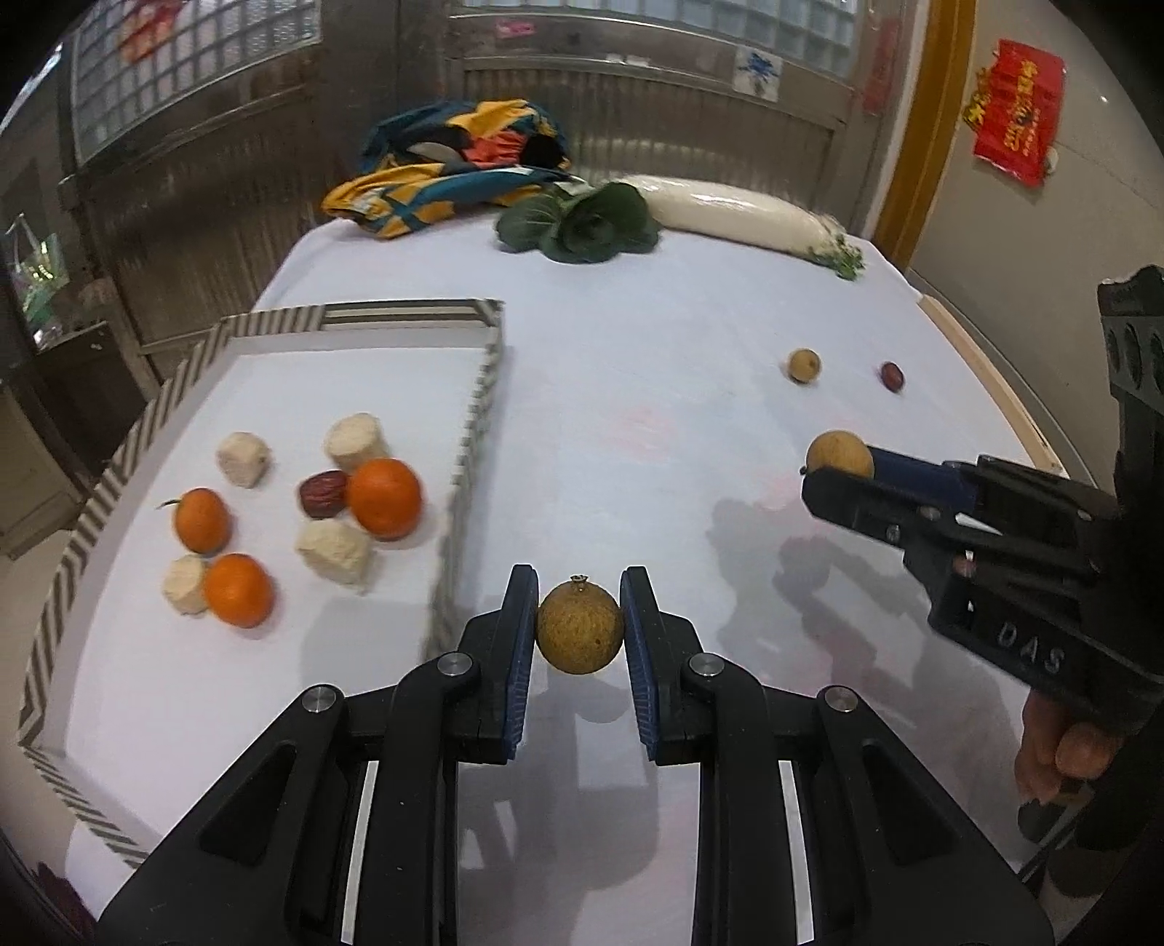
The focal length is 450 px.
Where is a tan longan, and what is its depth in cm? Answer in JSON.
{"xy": [580, 627], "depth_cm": 10.3}
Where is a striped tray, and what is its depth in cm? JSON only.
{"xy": [476, 407], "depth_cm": 19.5}
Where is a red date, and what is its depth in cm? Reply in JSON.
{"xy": [891, 376], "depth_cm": 29.8}
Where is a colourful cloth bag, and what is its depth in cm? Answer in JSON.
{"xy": [451, 164], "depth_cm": 41.3}
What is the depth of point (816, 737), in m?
0.061
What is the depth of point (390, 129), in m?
0.433
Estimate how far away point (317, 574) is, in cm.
17.1
